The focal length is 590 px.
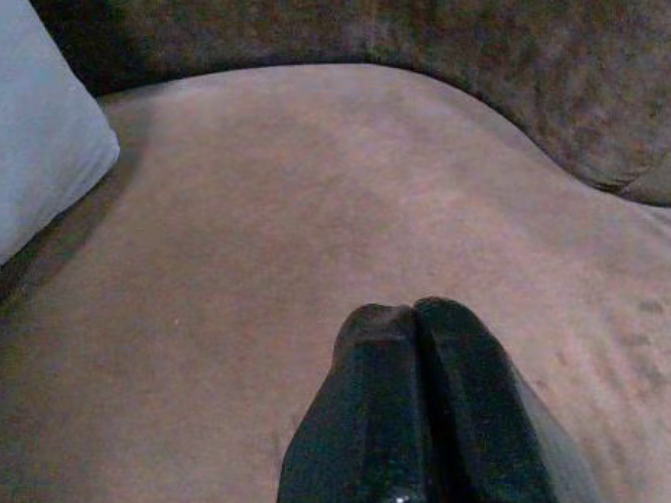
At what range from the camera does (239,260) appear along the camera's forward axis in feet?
1.311

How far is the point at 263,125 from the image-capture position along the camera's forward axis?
491mm

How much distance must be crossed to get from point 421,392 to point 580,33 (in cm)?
37.3

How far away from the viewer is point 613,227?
0.408 meters

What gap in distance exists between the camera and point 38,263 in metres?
0.426

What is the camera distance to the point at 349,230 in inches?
16.04

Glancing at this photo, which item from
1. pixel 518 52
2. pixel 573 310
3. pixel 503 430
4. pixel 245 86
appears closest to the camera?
pixel 503 430

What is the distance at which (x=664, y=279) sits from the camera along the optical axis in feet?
1.258

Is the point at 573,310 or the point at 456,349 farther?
the point at 573,310

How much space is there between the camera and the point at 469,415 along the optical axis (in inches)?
2.54

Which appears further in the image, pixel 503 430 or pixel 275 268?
pixel 275 268

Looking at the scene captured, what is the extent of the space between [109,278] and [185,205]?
0.247ft

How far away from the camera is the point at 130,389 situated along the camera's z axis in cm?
35.4

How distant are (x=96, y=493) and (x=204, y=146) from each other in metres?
0.270

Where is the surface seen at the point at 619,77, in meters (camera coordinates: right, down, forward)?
(0.178, -0.109, 0.364)

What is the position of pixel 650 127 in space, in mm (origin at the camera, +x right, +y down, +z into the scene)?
(199, -78, 365)

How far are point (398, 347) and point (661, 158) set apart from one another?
37.3 centimetres

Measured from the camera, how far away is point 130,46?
20.74 inches

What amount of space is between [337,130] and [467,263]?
6.43 inches

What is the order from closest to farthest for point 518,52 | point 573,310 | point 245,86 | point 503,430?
point 503,430, point 573,310, point 518,52, point 245,86

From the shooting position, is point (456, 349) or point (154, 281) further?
point (154, 281)

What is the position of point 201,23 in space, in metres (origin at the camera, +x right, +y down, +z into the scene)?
(-0.114, -0.195, 0.516)

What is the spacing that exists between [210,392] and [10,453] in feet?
0.389
